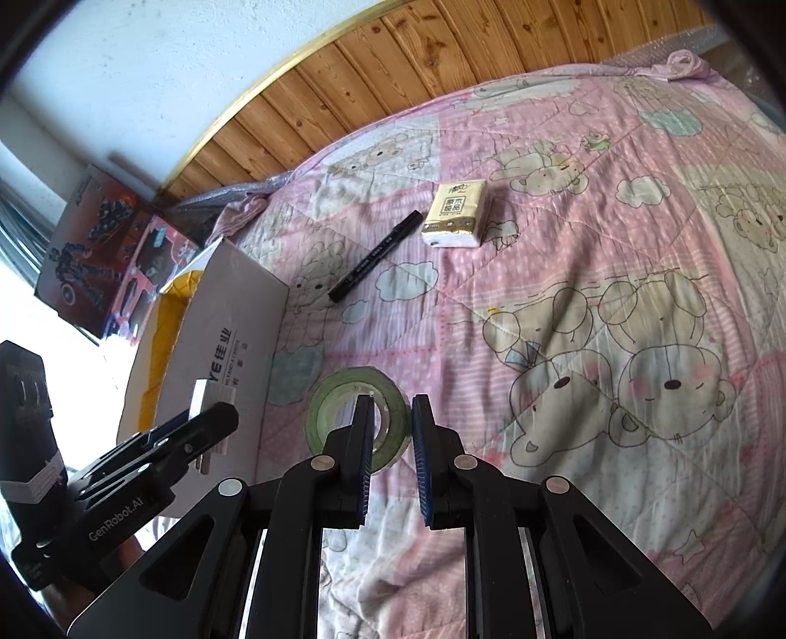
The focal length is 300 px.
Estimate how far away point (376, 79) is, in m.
0.41
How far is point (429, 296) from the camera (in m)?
0.27
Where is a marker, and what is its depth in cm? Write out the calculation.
Location: (375, 256)
Edges: (329, 299), (421, 213)
Size in pixels = sqrt((421 - 329)^2 + (299 - 213)^2) = 126 px
True size: about 13.8 cm
Depth = focal length * true size / size in pixels = 300 * 13.8 / 126 = 32.9 cm
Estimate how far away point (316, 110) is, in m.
0.47
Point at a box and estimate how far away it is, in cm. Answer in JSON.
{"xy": [230, 315], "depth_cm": 29.8}
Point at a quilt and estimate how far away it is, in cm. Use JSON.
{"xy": [589, 236], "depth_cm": 20.7}
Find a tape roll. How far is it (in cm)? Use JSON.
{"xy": [338, 403], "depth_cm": 13.2}
